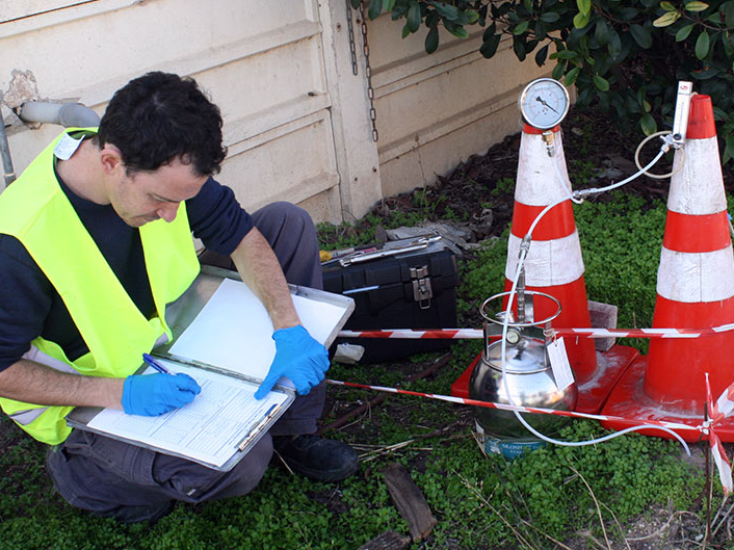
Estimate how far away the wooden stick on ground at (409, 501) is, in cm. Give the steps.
Edges: (389, 464), (427, 536)
Actual size ≈ 27.2 cm
Size in pixels = √((427 - 389)² + (536 - 464)²) = 81 px
Focal length ≈ 910 px
Distance from the camera = focal length · actual size / size in pixels = 910 · 27.2 / 81 = 305.6 cm
